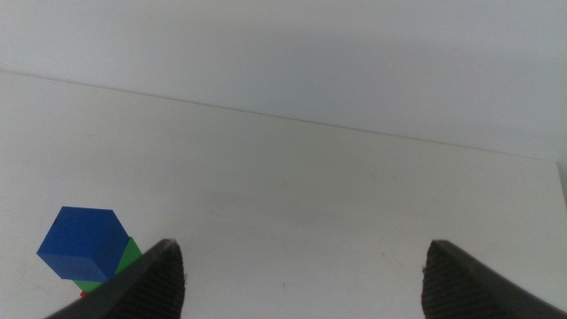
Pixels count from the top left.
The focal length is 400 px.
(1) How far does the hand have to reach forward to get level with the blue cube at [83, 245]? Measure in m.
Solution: 0.219
